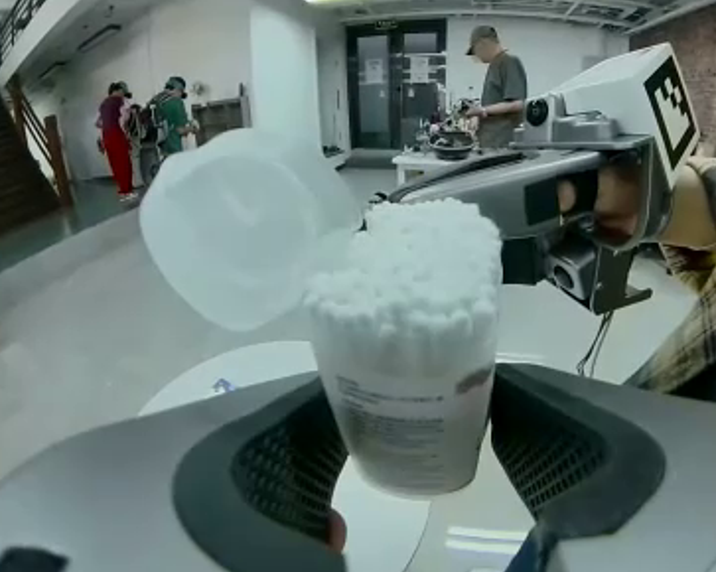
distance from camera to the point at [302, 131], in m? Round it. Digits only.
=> 3.9
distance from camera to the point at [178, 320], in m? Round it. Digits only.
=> 1.8
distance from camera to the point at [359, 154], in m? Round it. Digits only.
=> 5.2
